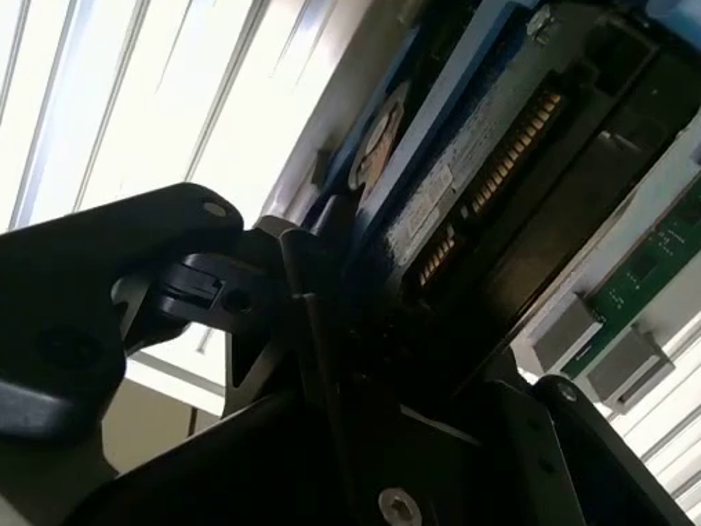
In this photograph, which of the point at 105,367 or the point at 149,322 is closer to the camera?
the point at 105,367

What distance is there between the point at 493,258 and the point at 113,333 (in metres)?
0.059

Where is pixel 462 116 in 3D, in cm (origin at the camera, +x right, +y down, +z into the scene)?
(2.2, -2.9, 10.8)

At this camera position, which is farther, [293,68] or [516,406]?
[293,68]

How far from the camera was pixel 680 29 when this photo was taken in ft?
0.246

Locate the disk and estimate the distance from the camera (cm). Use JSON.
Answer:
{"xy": [610, 122], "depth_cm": 8.0}

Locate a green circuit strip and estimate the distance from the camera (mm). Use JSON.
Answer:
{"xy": [693, 217], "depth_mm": 226}

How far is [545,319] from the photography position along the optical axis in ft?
0.857

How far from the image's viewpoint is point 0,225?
0.257 metres

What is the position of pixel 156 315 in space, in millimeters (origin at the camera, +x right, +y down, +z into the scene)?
(-35, 10, 100)

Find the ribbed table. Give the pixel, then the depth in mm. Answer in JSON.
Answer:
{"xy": [86, 65], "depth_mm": 222}

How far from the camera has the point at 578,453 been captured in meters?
0.104

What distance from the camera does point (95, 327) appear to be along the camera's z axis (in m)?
0.074

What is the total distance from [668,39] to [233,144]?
0.186 metres

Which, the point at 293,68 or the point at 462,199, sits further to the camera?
the point at 293,68

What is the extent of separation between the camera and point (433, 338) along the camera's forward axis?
3.85 inches

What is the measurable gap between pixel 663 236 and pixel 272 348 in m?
0.207

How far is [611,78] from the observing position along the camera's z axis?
8.0 centimetres

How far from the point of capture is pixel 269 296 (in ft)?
0.353

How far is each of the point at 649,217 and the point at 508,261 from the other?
0.181m
